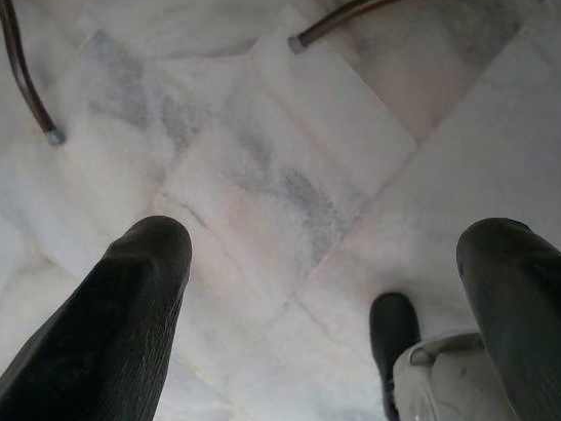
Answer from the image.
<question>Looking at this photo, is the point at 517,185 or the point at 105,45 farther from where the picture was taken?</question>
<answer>The point at 105,45.</answer>
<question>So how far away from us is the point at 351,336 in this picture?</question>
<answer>58.3 cm.</answer>
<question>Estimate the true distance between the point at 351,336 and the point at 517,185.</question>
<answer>31.4 cm.</answer>
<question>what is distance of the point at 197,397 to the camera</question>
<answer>61.1 cm.</answer>
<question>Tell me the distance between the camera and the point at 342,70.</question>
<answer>61.7 cm.</answer>
